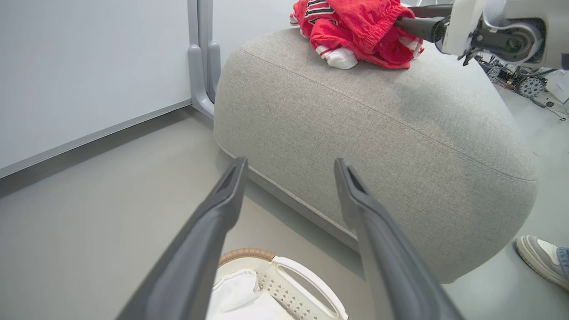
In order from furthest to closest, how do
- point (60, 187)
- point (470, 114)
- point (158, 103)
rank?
point (158, 103) > point (60, 187) > point (470, 114)

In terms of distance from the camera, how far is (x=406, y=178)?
12.12 inches

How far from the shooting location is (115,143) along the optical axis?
1.968ft

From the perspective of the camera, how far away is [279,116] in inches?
14.71

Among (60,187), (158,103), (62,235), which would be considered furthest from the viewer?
(158,103)

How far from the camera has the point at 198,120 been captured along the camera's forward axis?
75.5 cm

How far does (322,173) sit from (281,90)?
156mm

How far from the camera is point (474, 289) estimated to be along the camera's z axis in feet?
1.605

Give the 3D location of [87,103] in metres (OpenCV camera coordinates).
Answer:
(-0.456, -0.151, 0.472)

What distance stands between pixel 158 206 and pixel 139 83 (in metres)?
0.327

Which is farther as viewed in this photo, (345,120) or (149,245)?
(149,245)

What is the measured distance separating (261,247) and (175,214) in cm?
21.2

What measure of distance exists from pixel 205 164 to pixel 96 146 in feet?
0.995

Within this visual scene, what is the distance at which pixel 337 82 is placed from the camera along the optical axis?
1.117 feet

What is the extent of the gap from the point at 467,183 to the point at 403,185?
0.256 feet

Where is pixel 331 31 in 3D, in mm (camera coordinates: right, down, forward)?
(72, -218, 337)

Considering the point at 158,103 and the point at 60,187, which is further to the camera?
the point at 158,103

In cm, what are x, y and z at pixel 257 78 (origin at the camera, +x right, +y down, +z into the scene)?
(-5.0, -15.9, 38.0)

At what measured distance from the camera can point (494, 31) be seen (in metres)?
0.224

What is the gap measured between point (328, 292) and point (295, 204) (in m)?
0.199

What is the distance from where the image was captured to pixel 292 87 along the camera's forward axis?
0.356 metres

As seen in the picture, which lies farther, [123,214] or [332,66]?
[123,214]

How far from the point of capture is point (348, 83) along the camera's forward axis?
0.339 metres
